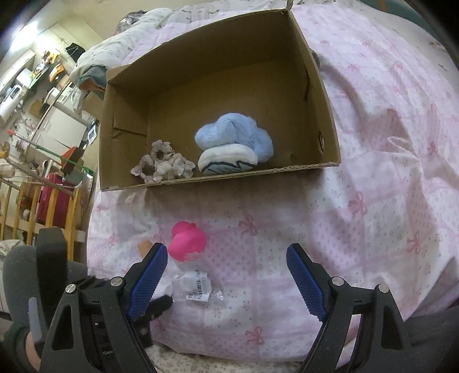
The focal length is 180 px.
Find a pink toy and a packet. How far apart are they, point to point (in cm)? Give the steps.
Pink toy: pixel (188, 241), depth ~ 18.1 cm
Packet: pixel (198, 285), depth ~ 17.7 cm
Difference across the image ~ 5.2 cm
Depth difference = 18.1 - 17.7 = 0.4 cm
Distance = sqrt(difference across the image**2 + depth difference**2) = sqrt(5.2**2 + 0.4**2) = 5.2 cm
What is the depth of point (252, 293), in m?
0.165
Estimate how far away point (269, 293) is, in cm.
16.0
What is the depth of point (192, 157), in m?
0.250
